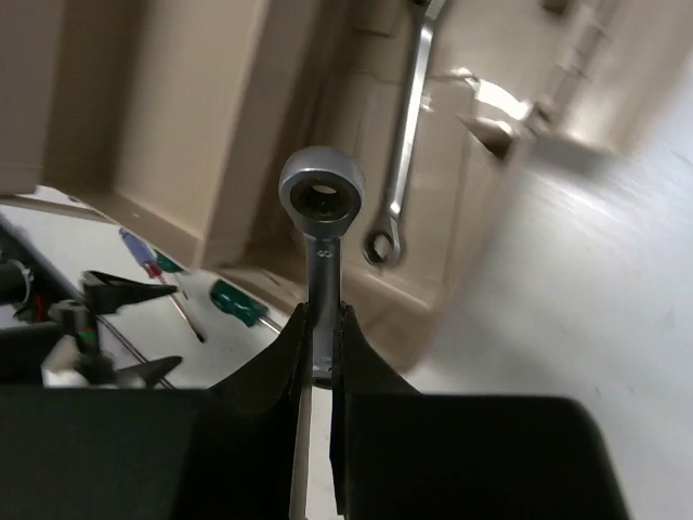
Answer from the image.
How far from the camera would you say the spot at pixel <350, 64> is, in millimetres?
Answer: 360
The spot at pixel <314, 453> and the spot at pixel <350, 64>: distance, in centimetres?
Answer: 37.6
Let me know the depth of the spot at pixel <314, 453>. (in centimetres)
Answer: 43.8
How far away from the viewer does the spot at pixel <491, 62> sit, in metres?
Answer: 0.314
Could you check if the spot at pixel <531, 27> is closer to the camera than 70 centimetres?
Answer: yes
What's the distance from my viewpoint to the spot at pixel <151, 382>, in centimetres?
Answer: 36.6
